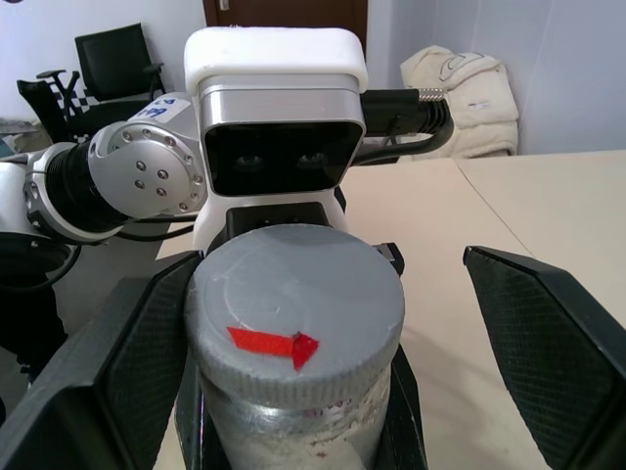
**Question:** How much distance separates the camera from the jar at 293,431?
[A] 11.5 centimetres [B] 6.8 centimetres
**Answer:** [B] 6.8 centimetres

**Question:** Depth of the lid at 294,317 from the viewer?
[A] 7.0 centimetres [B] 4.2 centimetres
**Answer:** [A] 7.0 centimetres

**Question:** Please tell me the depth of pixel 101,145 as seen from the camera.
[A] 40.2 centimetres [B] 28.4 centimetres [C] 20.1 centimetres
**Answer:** [C] 20.1 centimetres

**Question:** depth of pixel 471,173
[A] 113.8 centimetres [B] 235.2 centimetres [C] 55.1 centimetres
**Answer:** [C] 55.1 centimetres

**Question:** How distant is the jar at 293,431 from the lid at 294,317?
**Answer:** 2.0 centimetres.

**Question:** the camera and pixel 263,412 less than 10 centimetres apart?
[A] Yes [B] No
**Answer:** [A] Yes

